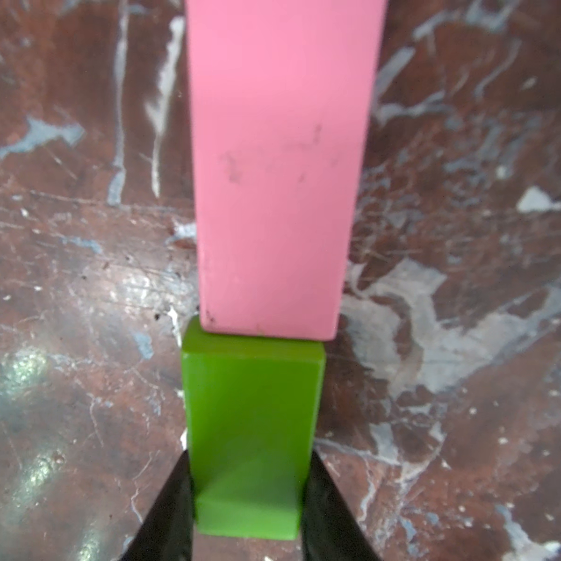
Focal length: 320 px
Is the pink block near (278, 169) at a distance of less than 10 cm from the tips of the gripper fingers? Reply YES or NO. YES
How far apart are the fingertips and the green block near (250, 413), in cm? 3.4
